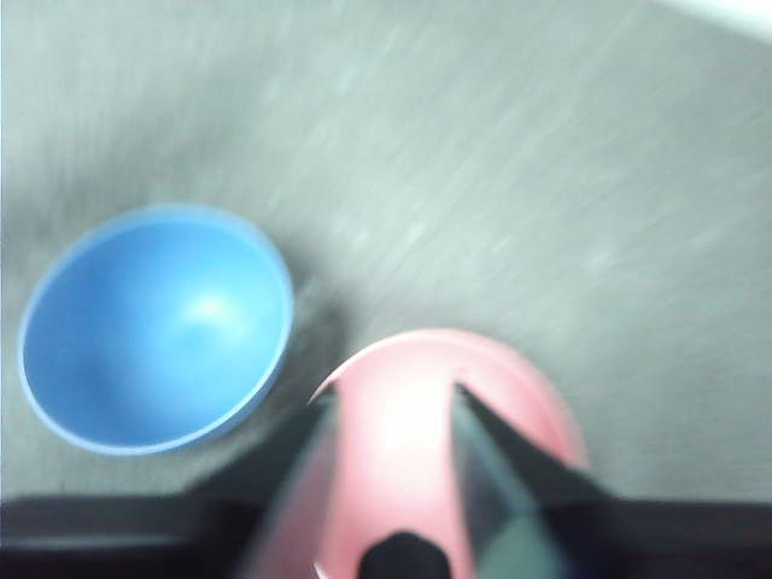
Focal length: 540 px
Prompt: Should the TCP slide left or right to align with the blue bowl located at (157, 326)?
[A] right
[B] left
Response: [B] left

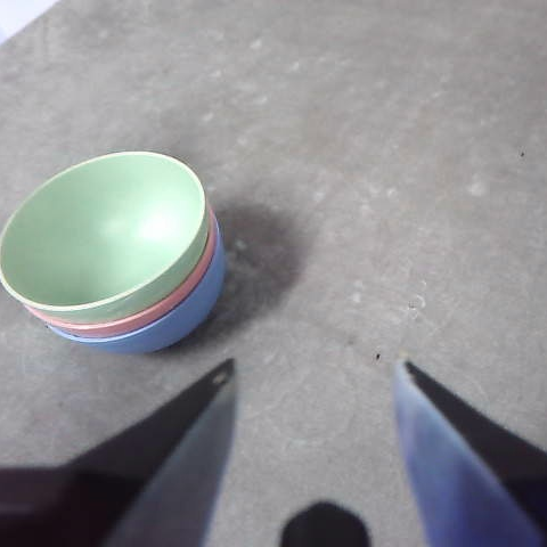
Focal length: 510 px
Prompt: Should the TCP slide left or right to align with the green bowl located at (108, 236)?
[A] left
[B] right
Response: [A] left

